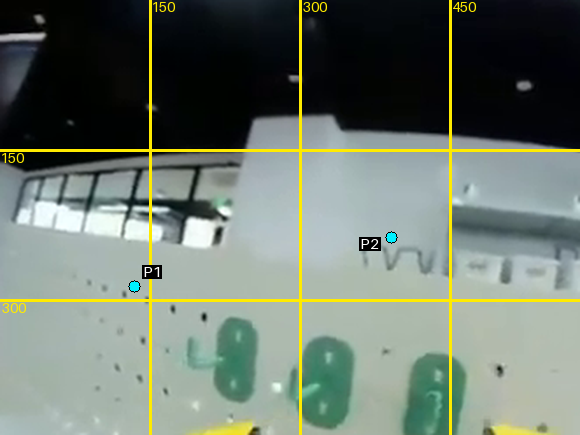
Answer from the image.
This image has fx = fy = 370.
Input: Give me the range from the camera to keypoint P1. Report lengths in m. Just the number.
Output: 0.23
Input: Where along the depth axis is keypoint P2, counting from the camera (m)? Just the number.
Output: 2.56
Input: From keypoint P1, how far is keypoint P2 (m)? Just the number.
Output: 2.47
